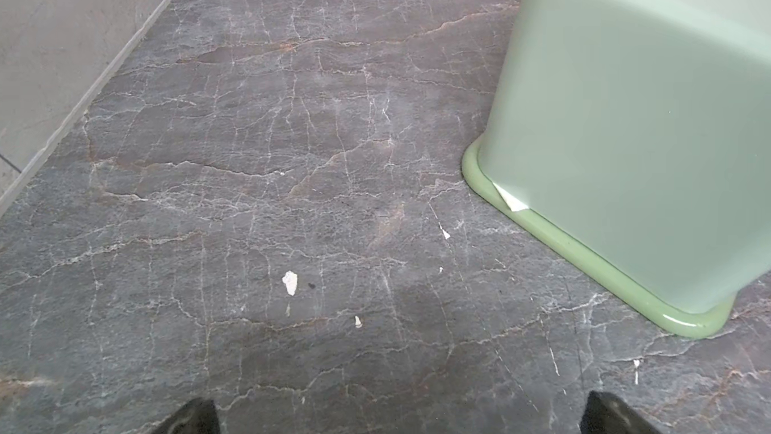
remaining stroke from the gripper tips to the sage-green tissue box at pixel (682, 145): 1.7 in
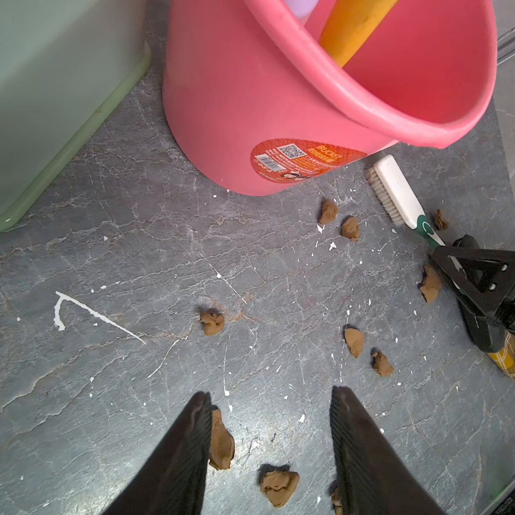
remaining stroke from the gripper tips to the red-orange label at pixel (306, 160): 4.7 in
